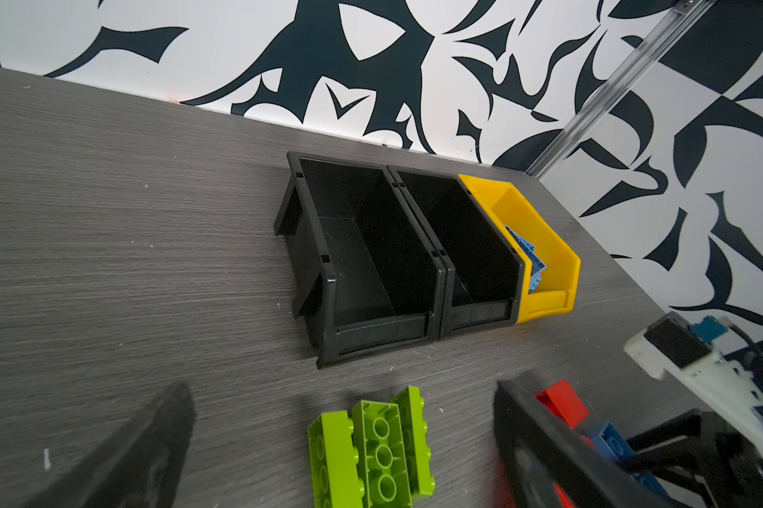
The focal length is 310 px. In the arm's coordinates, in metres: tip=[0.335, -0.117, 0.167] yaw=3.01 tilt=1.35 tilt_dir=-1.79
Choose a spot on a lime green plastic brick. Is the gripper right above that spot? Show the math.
Lime green plastic brick: at (339, 489)
Going straight down, the gripper lands at: (245, 505)
Offset right in the picture ≈ 0.048 m
Offset up in the picture ≈ 0.005 m
Picture right, in the arm's axes = (cos(yaw), sin(yaw)) = (cos(3.01), sin(3.01)) = (-0.991, 0.131)
Picture up, in the arm's axes = (-sin(yaw), cos(yaw)) = (-0.131, -0.991)
Move = offset right · picture right + offset up · picture up = 0.048 · (-0.991, 0.131) + 0.005 · (-0.131, -0.991) = (-0.048, 0.001) m
Goal = tip + move = (0.335, -0.117) + (-0.048, 0.001) = (0.287, -0.116) m
Length of the move = √((-0.048)² + 0.001²) = 0.048 m
Lined up (within 0.02 m)? 0.048 ≥ 0.02, so no
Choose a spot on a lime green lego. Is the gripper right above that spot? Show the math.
Lime green lego: at (410, 401)
Going straight down, the gripper lands at: (245, 505)
Offset right in the picture ≈ 0.105 m
Offset up in the picture ≈ 0.059 m
Picture right, in the arm's axes = (cos(yaw), sin(yaw)) = (cos(3.01), sin(3.01)) = (-0.991, 0.131)
Picture up, in the arm's axes = (-sin(yaw), cos(yaw)) = (-0.131, -0.991)
Move = offset right · picture right + offset up · picture up = 0.105 · (-0.991, 0.131) + 0.059 · (-0.131, -0.991) = (-0.112, -0.045) m
Goal = tip + move = (0.335, -0.117) + (-0.112, -0.045) = (0.223, -0.162) m
Length of the move = √((-0.112)² + (-0.045)²) = 0.121 m
Lined up (within 0.02 m)? 0.121 ≥ 0.02, so no
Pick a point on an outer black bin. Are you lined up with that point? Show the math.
Outer black bin: at (370, 272)
Going straight down, the gripper lands at: (245, 505)
Offset right in the picture ≈ 0.095 m
Offset up in the picture ≈ 0.198 m
Picture right, in the arm's axes = (cos(yaw), sin(yaw)) = (cos(3.01), sin(3.01)) = (-0.991, 0.131)
Picture up, in the arm's axes = (-sin(yaw), cos(yaw)) = (-0.131, -0.991)
Move = offset right · picture right + offset up · picture up = 0.095 · (-0.991, 0.131) + 0.198 · (-0.131, -0.991) = (-0.120, -0.184) m
Goal = tip + move = (0.335, -0.117) + (-0.120, -0.184) = (0.215, -0.301) m
Length of the move = √((-0.120)² + (-0.184)²) = 0.220 m
Lined up (within 0.02 m)? 0.220 ≥ 0.02, so no
